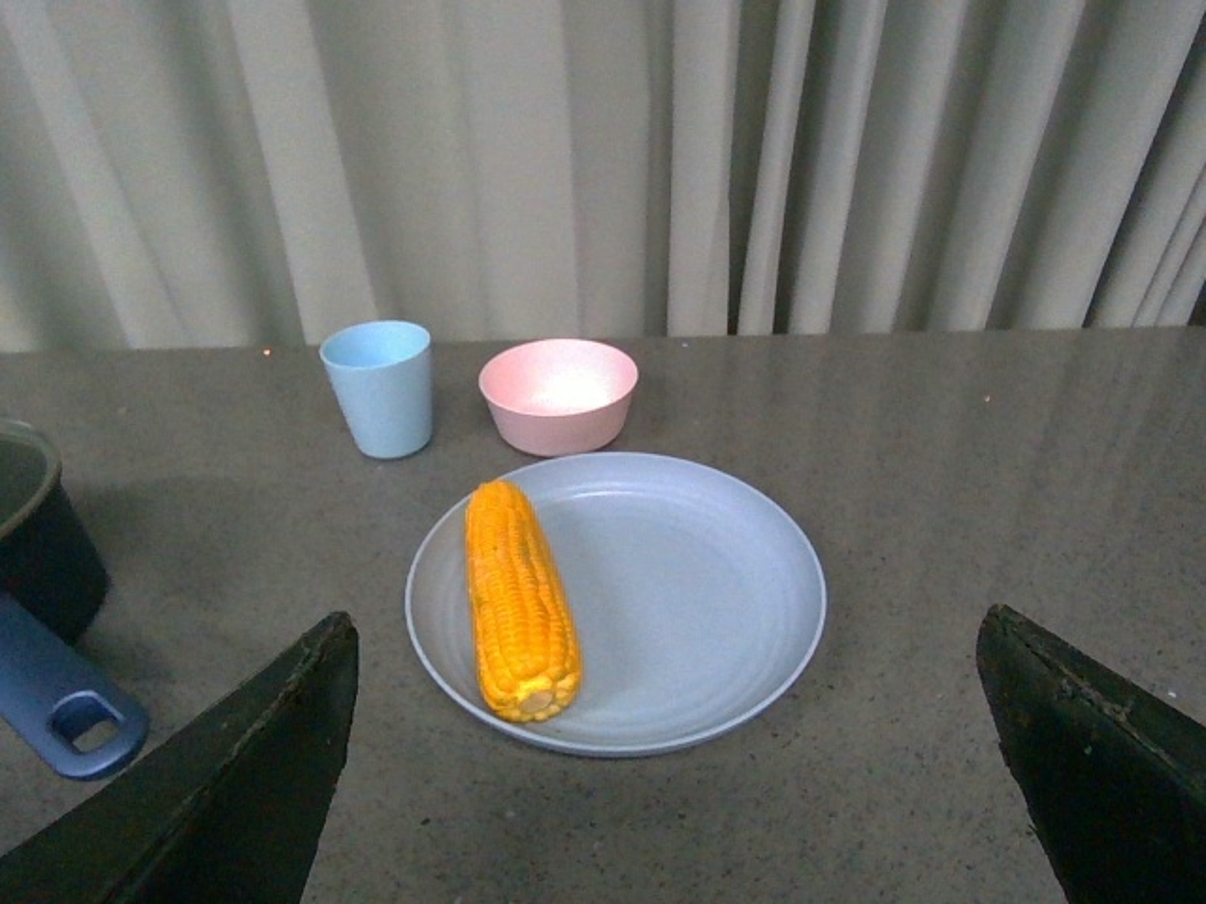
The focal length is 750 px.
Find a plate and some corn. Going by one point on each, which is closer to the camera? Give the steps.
Plate: pixel (698, 586), depth ~ 42.3 cm
Corn: pixel (519, 596), depth ~ 36.0 cm
Comparison: 36.0 < 42.3
Closer to the camera: corn
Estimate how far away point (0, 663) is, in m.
0.273
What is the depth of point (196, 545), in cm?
46.4
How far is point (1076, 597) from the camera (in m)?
0.421
